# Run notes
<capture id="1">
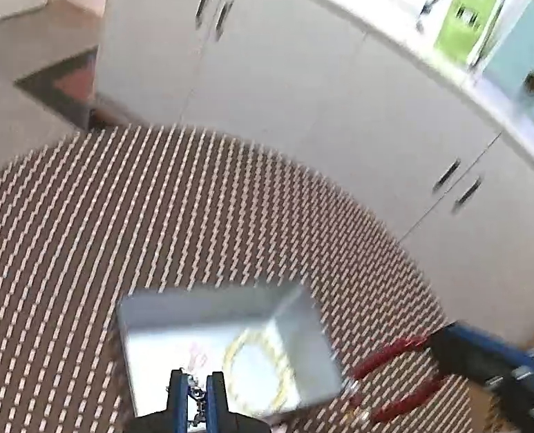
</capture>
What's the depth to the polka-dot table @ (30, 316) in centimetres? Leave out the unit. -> 28.2
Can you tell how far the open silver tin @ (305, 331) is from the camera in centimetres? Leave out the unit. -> 30.5
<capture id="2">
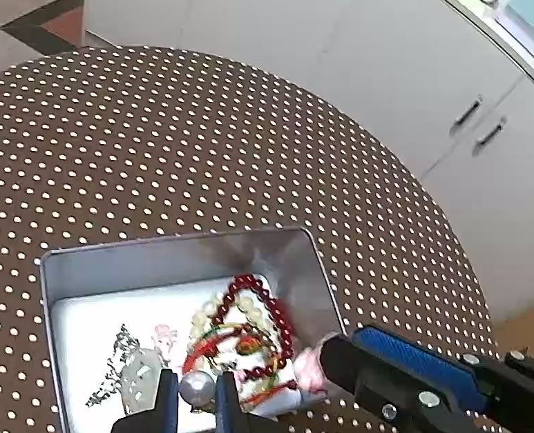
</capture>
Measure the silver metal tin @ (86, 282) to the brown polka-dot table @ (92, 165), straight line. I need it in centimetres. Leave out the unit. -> 10.2
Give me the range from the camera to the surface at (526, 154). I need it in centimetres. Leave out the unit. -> 83.4
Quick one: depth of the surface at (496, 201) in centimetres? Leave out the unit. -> 95.0
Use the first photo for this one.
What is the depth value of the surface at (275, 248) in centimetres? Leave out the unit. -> 42.9
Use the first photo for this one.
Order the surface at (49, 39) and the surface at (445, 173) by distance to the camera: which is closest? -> surface at (445, 173)
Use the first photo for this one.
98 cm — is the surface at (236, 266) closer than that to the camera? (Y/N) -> Y
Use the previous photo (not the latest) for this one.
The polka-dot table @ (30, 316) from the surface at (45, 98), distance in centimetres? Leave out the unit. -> 141.3
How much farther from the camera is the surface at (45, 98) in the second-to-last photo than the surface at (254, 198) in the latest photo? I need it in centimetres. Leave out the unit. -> 110.1
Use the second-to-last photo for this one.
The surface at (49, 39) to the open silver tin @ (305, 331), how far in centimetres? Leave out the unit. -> 195.9
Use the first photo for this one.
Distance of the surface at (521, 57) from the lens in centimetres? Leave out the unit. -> 81.5
